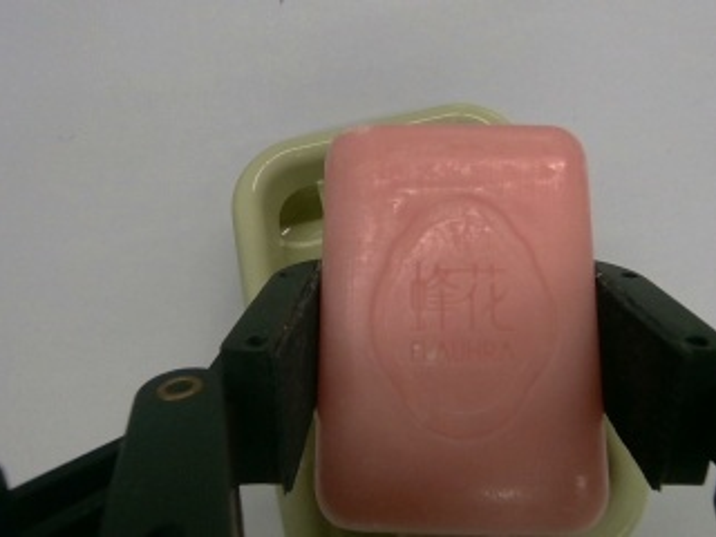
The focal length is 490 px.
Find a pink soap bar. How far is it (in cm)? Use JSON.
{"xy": [462, 435], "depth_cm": 8.1}
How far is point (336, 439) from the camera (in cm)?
8.3
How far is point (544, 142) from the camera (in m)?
0.090
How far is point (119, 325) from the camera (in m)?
0.154
